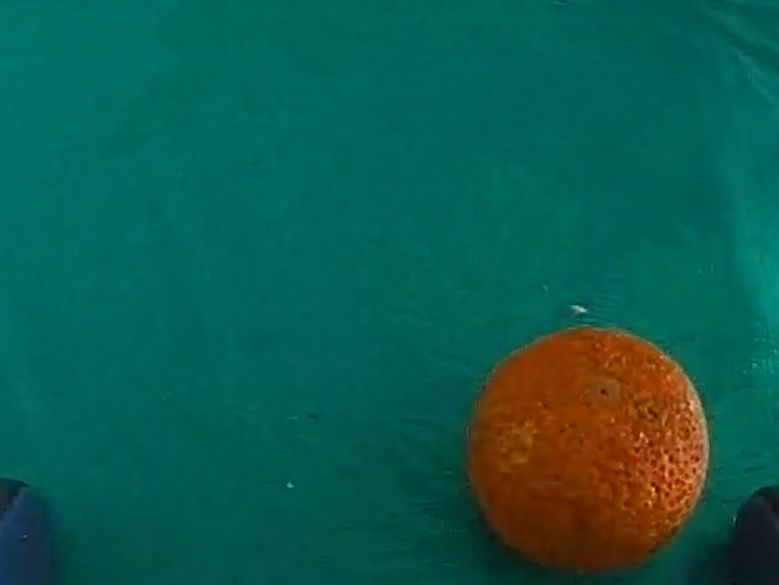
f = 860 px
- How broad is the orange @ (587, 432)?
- 3.1 centimetres
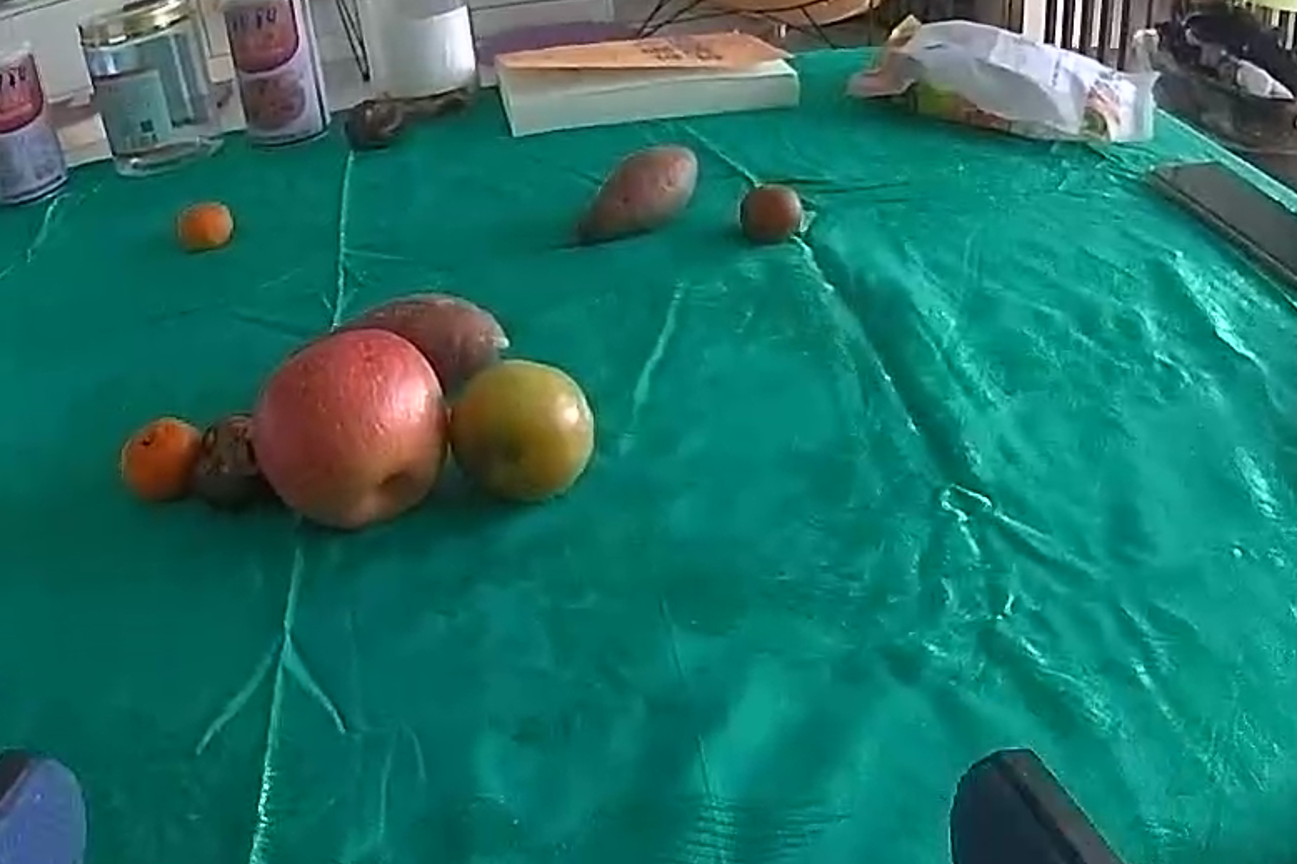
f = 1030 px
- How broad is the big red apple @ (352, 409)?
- 6.4 centimetres
